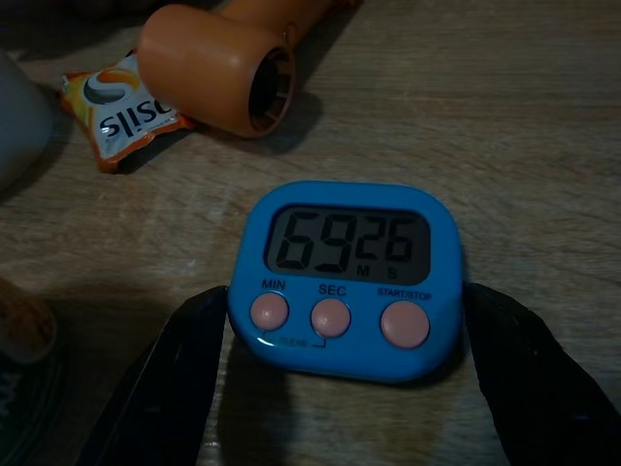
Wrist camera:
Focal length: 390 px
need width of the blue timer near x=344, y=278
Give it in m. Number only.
0.064

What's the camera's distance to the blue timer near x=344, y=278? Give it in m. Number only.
0.110

